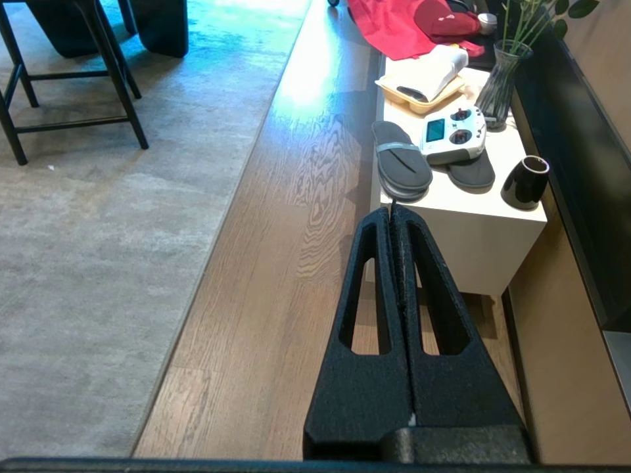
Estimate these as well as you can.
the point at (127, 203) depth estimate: 4.8 ft
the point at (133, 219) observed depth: 4.6 ft
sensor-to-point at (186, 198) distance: 4.9 ft
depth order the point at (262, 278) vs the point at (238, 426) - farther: The point at (262, 278)
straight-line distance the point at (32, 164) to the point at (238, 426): 4.0 ft
